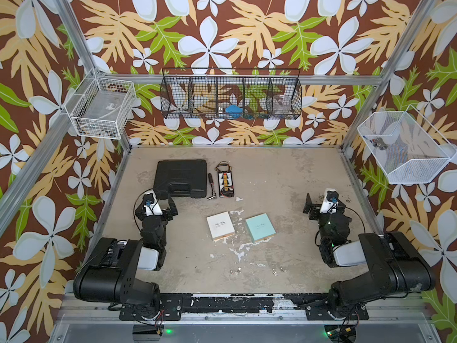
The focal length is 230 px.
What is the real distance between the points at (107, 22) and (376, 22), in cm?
95.0
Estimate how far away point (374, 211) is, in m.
1.039
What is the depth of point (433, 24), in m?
0.746
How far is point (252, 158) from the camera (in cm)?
118.7
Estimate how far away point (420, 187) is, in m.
0.784
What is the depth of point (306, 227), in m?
0.946
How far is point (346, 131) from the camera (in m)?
1.199
